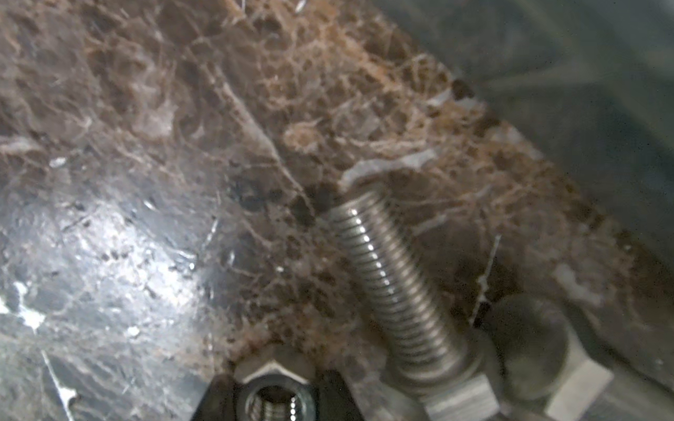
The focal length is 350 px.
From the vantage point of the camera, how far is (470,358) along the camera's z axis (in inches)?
3.30

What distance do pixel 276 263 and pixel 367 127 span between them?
0.040 metres

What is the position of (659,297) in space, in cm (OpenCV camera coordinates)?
(8.1, 2.0, 10.9)

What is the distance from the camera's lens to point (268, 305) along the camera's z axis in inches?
3.76

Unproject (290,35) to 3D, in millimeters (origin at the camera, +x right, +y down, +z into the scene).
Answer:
(-11, -38, 80)

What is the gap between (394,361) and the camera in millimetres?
92

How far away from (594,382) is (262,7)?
10.1cm

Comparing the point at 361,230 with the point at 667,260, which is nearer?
the point at 361,230

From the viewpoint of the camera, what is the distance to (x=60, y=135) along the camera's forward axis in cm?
7.7

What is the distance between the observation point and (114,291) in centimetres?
8.9

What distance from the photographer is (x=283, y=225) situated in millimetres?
91

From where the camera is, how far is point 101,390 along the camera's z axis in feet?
0.312

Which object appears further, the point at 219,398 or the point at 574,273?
the point at 574,273

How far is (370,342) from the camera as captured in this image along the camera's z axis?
0.334ft

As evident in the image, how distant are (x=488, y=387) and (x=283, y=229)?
2.10 inches

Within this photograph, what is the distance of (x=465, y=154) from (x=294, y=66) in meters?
0.046

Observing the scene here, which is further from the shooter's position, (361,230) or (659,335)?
(659,335)
